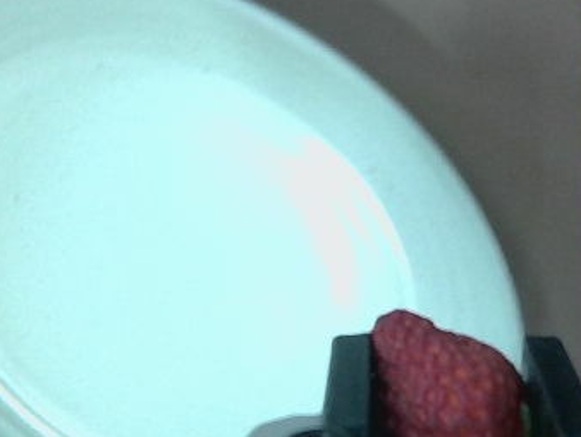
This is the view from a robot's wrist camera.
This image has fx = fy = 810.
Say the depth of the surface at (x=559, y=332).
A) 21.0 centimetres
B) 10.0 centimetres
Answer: A
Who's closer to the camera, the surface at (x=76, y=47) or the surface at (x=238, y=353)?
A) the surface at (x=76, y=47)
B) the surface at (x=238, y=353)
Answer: A
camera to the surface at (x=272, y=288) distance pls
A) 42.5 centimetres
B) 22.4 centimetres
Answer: B
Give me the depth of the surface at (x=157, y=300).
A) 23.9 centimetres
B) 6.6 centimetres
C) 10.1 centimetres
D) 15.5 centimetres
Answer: A
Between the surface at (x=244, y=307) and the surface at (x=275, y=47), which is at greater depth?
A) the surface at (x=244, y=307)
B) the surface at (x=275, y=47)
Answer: A
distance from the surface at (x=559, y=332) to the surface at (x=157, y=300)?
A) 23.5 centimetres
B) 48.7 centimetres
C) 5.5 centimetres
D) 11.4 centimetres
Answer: D
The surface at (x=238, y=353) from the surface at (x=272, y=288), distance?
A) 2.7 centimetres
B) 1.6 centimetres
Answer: A
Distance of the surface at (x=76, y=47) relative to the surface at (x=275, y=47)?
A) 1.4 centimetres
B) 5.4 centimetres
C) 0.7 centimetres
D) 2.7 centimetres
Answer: B
